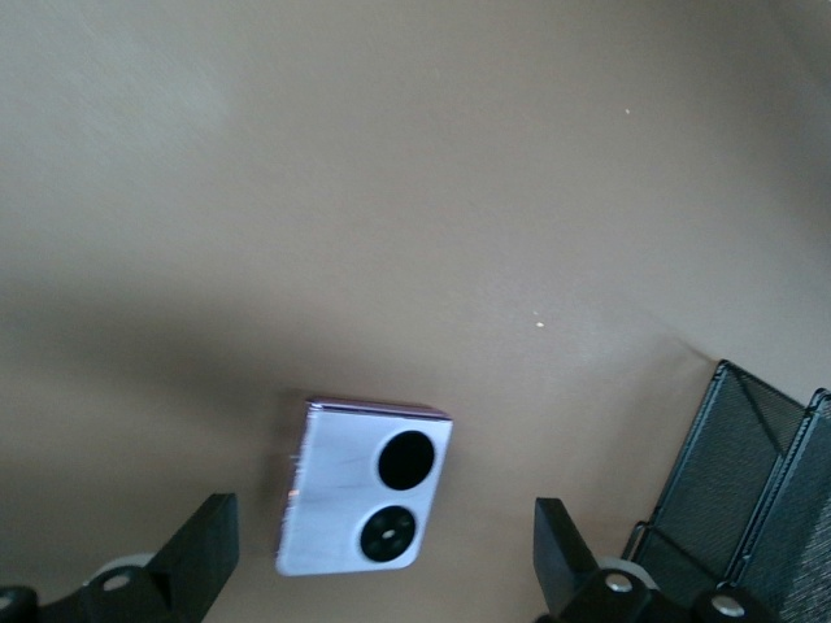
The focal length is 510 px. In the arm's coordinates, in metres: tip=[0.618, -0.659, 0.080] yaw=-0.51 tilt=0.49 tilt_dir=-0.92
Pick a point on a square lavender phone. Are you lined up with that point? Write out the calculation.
Square lavender phone: pixel (370, 457)
Going straight down, the gripper lands at: (329, 422)
Error right in the picture ≈ 0.018 m
Error up in the picture ≈ -0.022 m
Picture right, in the arm's axes = (cos(yaw), sin(yaw)) = (cos(-0.51), sin(-0.51)) = (0.873, -0.488)
Picture up, in the arm's axes = (-sin(yaw), cos(yaw)) = (0.488, 0.873)
Move = error right × picture right + error up × picture up = 0.018 × (0.873, -0.488) + (-0.022) × (0.488, 0.873) = (0.005, -0.028) m
Goal = tip + move = (0.618, -0.659) + (0.005, -0.028) = (0.623, -0.687) m
Distance to move = √(0.005² + (-0.028)²) = 0.028 m
Lined up (within 0.02 m)? 0.028 ≥ 0.02, so no
